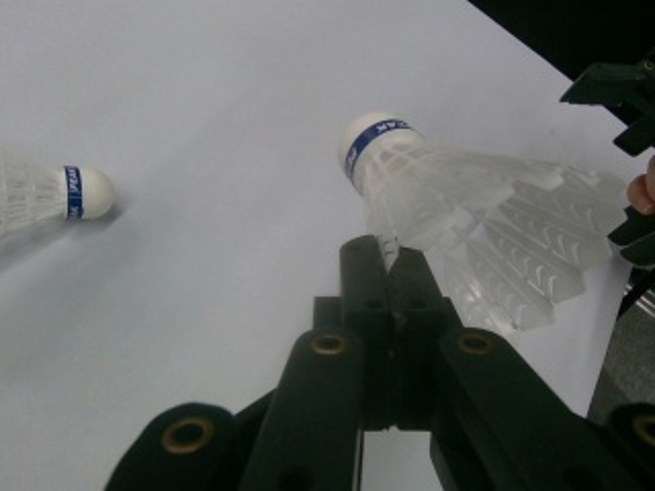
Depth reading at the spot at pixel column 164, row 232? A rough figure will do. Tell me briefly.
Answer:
24 centimetres.
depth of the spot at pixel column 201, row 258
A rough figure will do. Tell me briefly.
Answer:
It's 24 centimetres away.
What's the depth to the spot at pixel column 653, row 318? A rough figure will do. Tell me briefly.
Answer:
It's roughly 134 centimetres from the lens.
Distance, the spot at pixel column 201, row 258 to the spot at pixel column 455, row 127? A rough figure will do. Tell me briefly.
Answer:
approx 22 centimetres
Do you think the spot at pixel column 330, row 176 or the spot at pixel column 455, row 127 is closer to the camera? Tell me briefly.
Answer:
I'd say the spot at pixel column 330, row 176.
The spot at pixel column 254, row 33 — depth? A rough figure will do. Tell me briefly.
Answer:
Roughly 32 centimetres from the viewpoint.
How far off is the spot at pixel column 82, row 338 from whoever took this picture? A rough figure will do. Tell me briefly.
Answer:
Maybe 21 centimetres.
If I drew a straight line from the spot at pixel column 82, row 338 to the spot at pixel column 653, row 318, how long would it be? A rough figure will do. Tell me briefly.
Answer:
It's about 160 centimetres.
